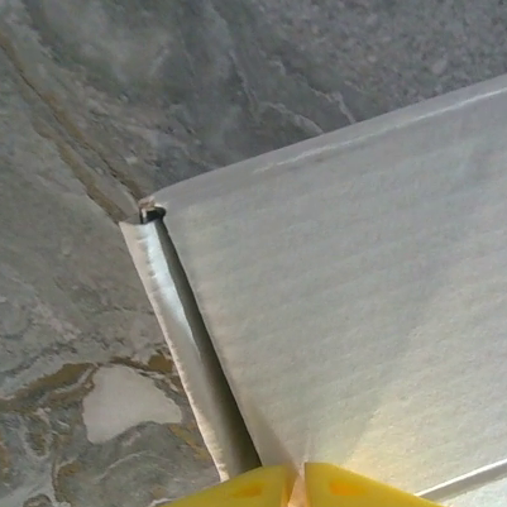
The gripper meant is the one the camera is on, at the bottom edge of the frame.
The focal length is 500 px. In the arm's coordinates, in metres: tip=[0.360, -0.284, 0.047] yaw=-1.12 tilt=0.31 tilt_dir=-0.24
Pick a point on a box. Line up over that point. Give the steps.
Box: at (419, 291)
Where the gripper would land: (281, 460)
Gap right in the picture ≈ 0.029 m
Gap up in the picture ≈ 0.035 m
Picture right, in the arm's axes = (cos(yaw), sin(yaw)) = (cos(-1.12), sin(-1.12)) = (0.436, -0.900)
Picture up, in the arm's axes = (-sin(yaw), cos(yaw)) = (0.900, 0.436)
Move = gap right * picture right + gap up * picture up = 0.029 * (0.436, -0.900) + 0.035 * (0.900, 0.436) = (0.044, -0.011) m
New position = tip + move = (0.360, -0.284) + (0.044, -0.011) = (0.404, -0.295) m
Distance to move = sqrt(0.044^2 + (-0.011)^2) = 0.045 m
Lined up before moving (within 0.02 m)? 0.045 >= 0.02, so no
